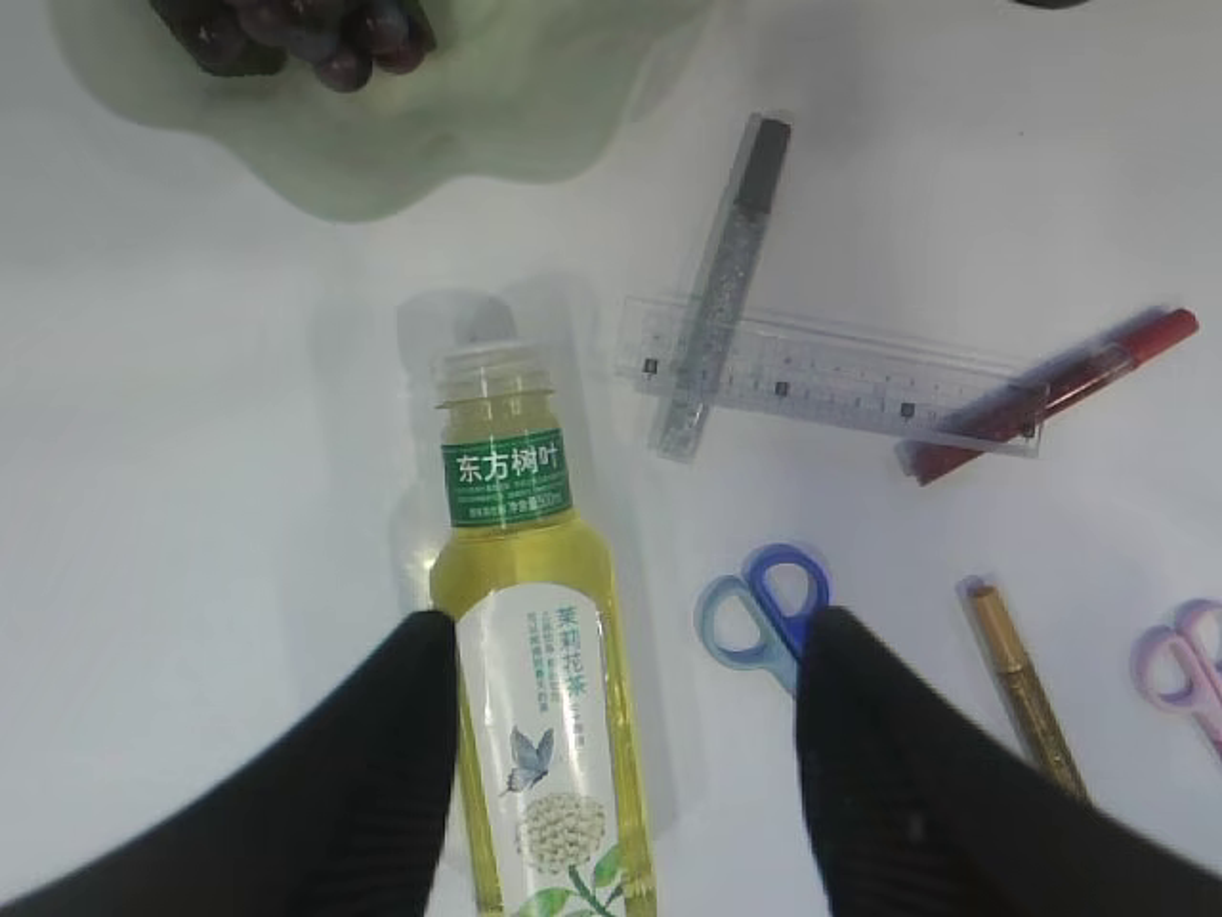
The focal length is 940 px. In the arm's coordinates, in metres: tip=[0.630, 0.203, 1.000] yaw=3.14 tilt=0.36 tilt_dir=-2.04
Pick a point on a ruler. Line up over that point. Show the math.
Ruler: at (833, 373)
Going straight down, the gripper lands at: (528, 498)
Error right in the picture ≈ 0.121 m
Error up in the picture ≈ 0.041 m
Picture right, in the arm's axes = (cos(yaw), sin(yaw)) = (cos(3.14), sin(3.14)) = (-1.000, 0.002)
Picture up, in the arm's axes = (-sin(yaw), cos(yaw)) = (-0.002, -1.000)
Move = error right * picture right + error up * picture up = 0.121 * (-1.000, 0.002) + 0.041 * (-0.002, -1.000) = (-0.121, -0.041) m
Goal = tip + move = (0.630, 0.203) + (-0.121, -0.041) = (0.509, 0.162) m
Length of the move = sqrt((-0.121)^2 + (-0.041)^2) = 0.128 m
Lined up before the move (within 0.02 m)? 0.128 >= 0.02, so no
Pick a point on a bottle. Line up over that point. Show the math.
Bottle: at (524, 574)
Going straight down, the gripper lands at: (528, 498)
Error right in the picture ≈ -0.002 m
Error up in the picture ≈ -0.022 m
Picture right, in the arm's axes = (cos(yaw), sin(yaw)) = (cos(3.14), sin(3.14)) = (-1.000, 0.002)
Picture up, in the arm's axes = (-sin(yaw), cos(yaw)) = (-0.002, -1.000)
Move = error right * picture right + error up * picture up = -0.002 * (-1.000, 0.002) + (-0.022) * (-0.002, -1.000) = (0.002, 0.022) m
Goal = tip + move = (0.630, 0.203) + (0.002, 0.022) = (0.632, 0.225) m
Length of the move = sqrt(0.002^2 + 0.022^2) = 0.022 m
Lined up before the move (within 0.02 m)? 0.022 >= 0.02, so no
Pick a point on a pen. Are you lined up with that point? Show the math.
Pen: at (1016, 673)
Going straight down, the gripper lands at: (528, 498)
Error right in the picture ≈ 0.193 m
Error up in the picture ≈ -0.076 m
Picture right, in the arm's axes = (cos(yaw), sin(yaw)) = (cos(3.14), sin(3.14)) = (-1.000, 0.002)
Picture up, in the arm's axes = (-sin(yaw), cos(yaw)) = (-0.002, -1.000)
Move = error right * picture right + error up * picture up = 0.193 * (-1.000, 0.002) + (-0.076) * (-0.002, -1.000) = (-0.193, 0.076) m
Goal = tip + move = (0.630, 0.203) + (-0.193, 0.076) = (0.437, 0.279) m
Length of the move = sqrt((-0.193)^2 + 0.076^2) = 0.207 m
Lined up (within 0.02 m)? 0.207 >= 0.02, so no
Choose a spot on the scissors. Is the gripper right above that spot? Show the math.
Scissors: at (783, 631)
Going straight down, the gripper lands at: (528, 498)
Error right in the picture ≈ 0.100 m
Error up in the picture ≈ -0.057 m
Picture right, in the arm's axes = (cos(yaw), sin(yaw)) = (cos(3.14), sin(3.14)) = (-1.000, 0.002)
Picture up, in the arm's axes = (-sin(yaw), cos(yaw)) = (-0.002, -1.000)
Move = error right * picture right + error up * picture up = 0.100 * (-1.000, 0.002) + (-0.057) * (-0.002, -1.000) = (-0.100, 0.057) m
Goal = tip + move = (0.630, 0.203) + (-0.100, 0.057) = (0.530, 0.260) m
Length of the move = sqrt((-0.100)^2 + 0.057^2) = 0.115 m
Lined up (within 0.02 m)? 0.115 >= 0.02, so no
